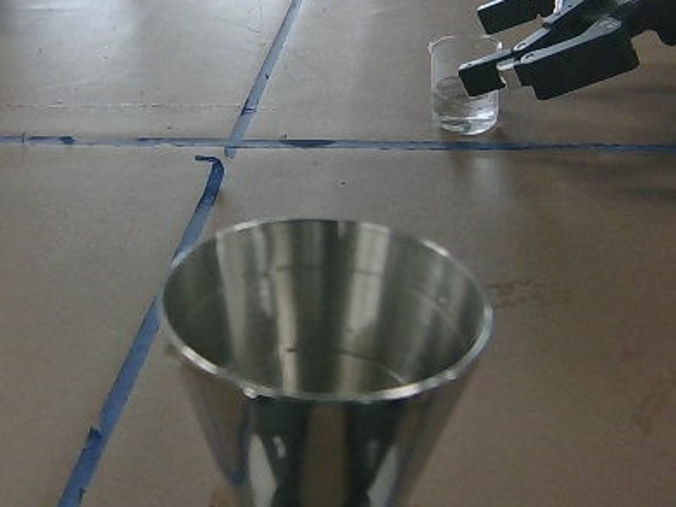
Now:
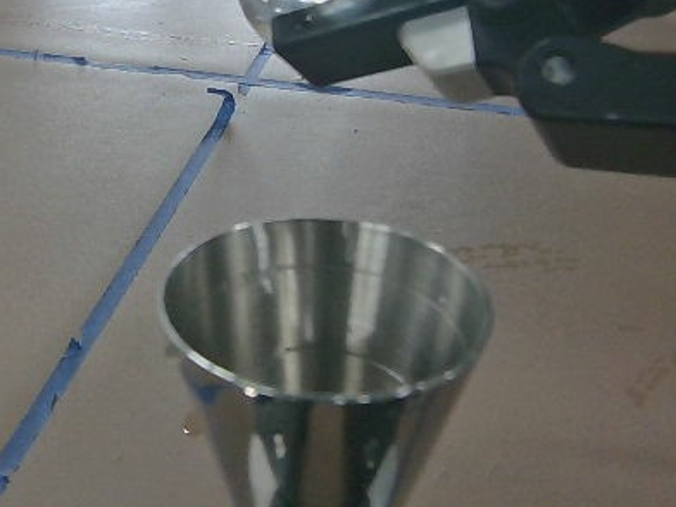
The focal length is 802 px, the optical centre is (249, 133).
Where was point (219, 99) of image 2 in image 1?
[208, 165]
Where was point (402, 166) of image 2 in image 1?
[392, 214]
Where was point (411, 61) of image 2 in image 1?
moved
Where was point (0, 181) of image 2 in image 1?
[3, 273]
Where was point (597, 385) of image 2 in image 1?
[604, 417]
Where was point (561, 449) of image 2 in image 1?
[577, 486]
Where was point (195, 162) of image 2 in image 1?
[191, 233]
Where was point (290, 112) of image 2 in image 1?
[278, 171]
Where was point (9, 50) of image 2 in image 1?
out of view
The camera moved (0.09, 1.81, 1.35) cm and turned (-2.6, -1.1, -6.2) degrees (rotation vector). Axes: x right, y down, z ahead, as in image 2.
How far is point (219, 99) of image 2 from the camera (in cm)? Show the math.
Same point in image 1: (208, 165)
Lens distortion: small
Without the rotation = (208, 165) rotated by (2.6, 1.1, 6.2) degrees = (222, 125)
Parallax in y = 125 - 99 = 26 px
Pixels from centre = 125 - 133 = -8 px
Depth = (focal length · move down - pixels from centre · move ahead) / parallax = (802 · 1.81 - (-8) · 1.35) / 26 = (1451.62 - (-10.8)) / 26 = 1462.42 / 26 = 56.2 cm
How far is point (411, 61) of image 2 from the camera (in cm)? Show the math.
Same point in image 1: it moved, so can't triangulate
Depth ≈ 15.1 cm
